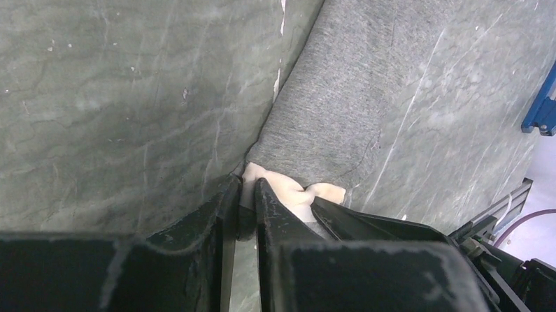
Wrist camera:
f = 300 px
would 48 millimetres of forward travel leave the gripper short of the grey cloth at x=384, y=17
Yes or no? Yes.
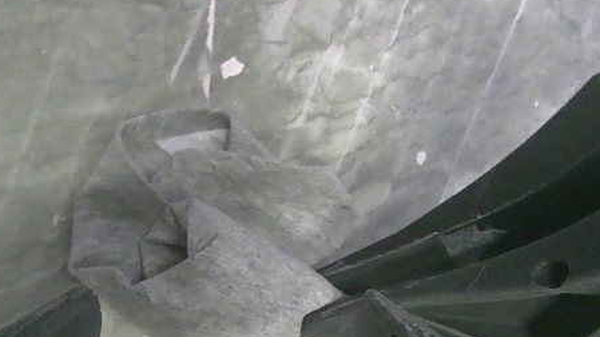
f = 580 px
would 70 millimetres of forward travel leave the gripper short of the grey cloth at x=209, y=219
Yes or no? No.
